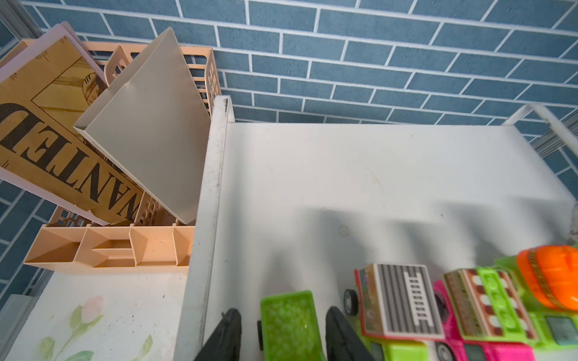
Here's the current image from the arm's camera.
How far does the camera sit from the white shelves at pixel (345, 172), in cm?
Around 17.4 cm.
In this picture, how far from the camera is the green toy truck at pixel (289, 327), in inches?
Around 3.4 in.
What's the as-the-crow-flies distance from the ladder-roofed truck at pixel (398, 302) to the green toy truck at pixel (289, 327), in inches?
Around 1.9 in.
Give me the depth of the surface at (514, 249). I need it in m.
Around 0.149 m.
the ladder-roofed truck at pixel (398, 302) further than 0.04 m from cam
Yes.
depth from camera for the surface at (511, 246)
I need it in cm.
Around 15.0 cm.
